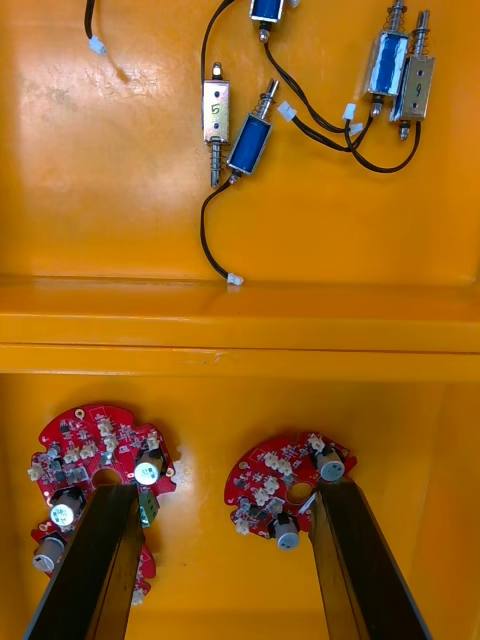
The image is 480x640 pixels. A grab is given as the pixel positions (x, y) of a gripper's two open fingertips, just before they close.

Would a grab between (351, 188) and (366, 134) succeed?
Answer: Yes

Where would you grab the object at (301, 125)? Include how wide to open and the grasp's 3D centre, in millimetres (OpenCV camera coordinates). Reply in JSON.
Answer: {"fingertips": [[313, 98], [390, 204]], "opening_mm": 73, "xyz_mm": [68, -87, 217]}

